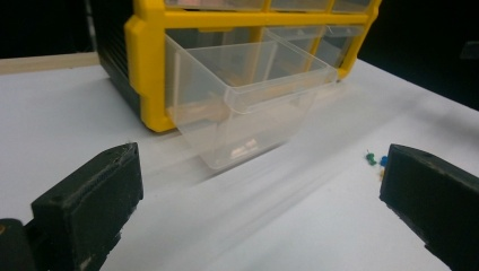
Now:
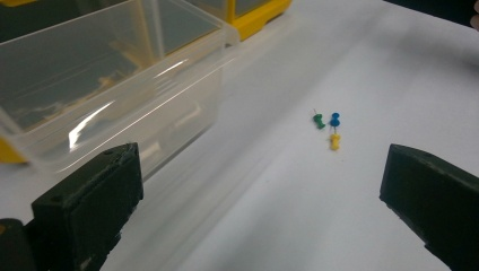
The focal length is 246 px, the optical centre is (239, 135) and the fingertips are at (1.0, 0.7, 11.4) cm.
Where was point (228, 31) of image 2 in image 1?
[330, 70]
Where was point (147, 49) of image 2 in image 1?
[249, 77]
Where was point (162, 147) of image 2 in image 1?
[257, 143]
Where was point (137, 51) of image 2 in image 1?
[238, 79]
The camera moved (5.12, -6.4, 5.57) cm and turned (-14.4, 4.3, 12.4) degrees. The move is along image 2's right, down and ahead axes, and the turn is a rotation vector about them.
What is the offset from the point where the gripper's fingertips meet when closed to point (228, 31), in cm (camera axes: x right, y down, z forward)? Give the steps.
Match in image 1: (330, 70)
Lens distortion: small
Without the rotation = (330, 70) rotated by (14.4, -4.3, -12.4) degrees = (294, -18)
Parallax in x = 294 − 228 = 66 px
Pixels from centre = 294 − 239 = 55 px
Depth = (focal length × move right − pixels from centre × move ahead) / parallax = (246 × 5.12 − 55 × 5.57) / 66 = (1259.52 − 306.35) / 66 = 953.17 / 66 = 14.4 cm
Right of the camera = (x − centre x) × depth / focal length = (228 − 239) × 14.4 / 246 = -0.6 cm
Down from the camera = (y − centre y) × depth / focal length = (31 − 135) × 14.4 / 246 = -6.1 cm
From the fingertips = (right, down, depth) − fingertips = (-0.6, -6.1, 14.4) − (1.0, 0.7, 11.4) = (-1.6, -6.8, 3.0) cm
Between the fingers? no
